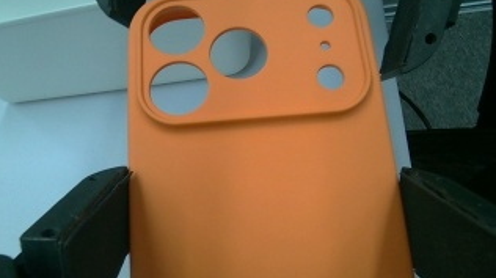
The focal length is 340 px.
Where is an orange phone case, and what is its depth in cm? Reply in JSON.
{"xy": [273, 270], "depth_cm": 8.0}
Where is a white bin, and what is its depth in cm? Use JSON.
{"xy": [44, 49], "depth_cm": 27.3}
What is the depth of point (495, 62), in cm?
36.1
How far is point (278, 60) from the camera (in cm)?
9.1
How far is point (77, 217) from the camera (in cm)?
6.5
